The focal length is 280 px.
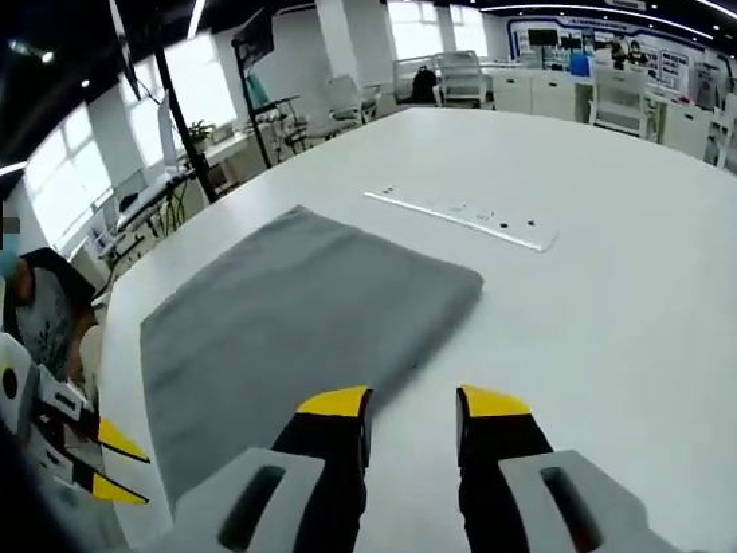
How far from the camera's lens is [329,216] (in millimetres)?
428

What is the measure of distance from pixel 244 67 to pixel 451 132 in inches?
71.39

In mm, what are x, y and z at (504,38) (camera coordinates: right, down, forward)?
(3175, -5975, 4520)

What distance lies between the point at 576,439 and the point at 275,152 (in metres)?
2.676

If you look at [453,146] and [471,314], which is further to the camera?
[453,146]

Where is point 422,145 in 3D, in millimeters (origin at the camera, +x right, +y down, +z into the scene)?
(117, -297, 583)

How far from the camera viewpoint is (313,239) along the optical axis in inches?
15.21

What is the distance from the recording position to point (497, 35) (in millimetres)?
4420

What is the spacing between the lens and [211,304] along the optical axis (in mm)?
343

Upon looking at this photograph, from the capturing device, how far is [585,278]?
21.1 cm

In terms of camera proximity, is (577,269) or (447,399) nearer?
(447,399)

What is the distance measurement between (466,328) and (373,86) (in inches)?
160.17

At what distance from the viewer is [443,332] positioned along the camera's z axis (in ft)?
0.734

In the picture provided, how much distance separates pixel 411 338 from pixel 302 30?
218.65 inches

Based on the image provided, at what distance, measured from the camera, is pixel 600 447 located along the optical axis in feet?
0.362

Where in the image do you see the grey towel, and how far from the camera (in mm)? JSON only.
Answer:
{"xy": [297, 312], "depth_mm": 287}

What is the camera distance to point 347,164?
602 millimetres
